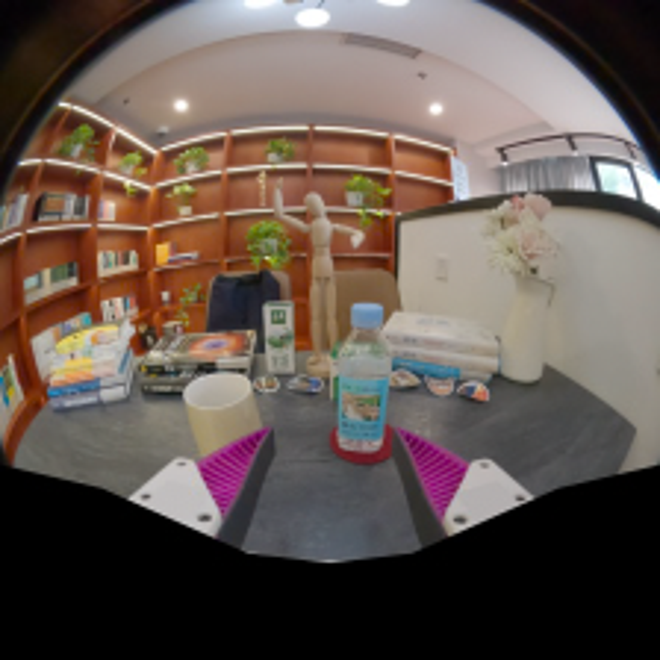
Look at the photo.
[INFO] camera range to the spot at pixel (234, 381): 0.28 metres
[INFO] range to the cream paper cup at (219, 411): 0.22 metres
[INFO] depth reading for the spot at pixel (461, 151): 2.05 metres
[INFO] depth margin the spot at pixel (201, 154) over the white books at (440, 346): 1.30 metres
[INFO] the spot at pixel (257, 416) camera range: 0.27 metres
[INFO] the spot at pixel (257, 416) distance from the white books at (440, 346): 0.34 metres
[INFO] direct distance the spot at pixel (216, 175)–the cream paper cup at (219, 411): 2.44 metres
